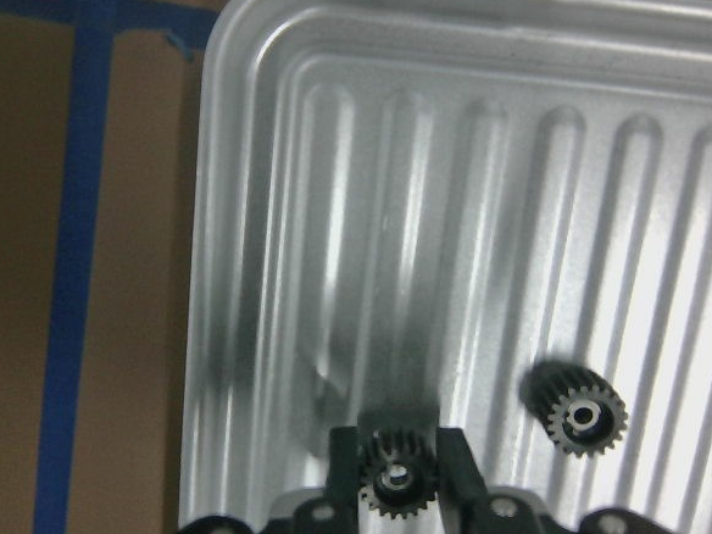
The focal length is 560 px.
> What's the range from the camera to the surface at (259, 233)? [centimetres]
15.0 cm
> Camera distance of the surface at (512, 232)? [centimetres]
15.1 cm
> how far is it the surface at (142, 117) to the surface at (105, 171)
[centimetres]
1.7 cm
> depth from camera for the surface at (396, 318)
[centimetres]
15.6 cm
> Guess how far the surface at (50, 133) is from the lens. [centimetres]
14.7 cm
> How far away from the viewer does the surface at (612, 404) sit? [centimetres]
14.7 cm
> Looking at this photo, what's the depth of the surface at (105, 171)? [centimetres]
14.9 cm
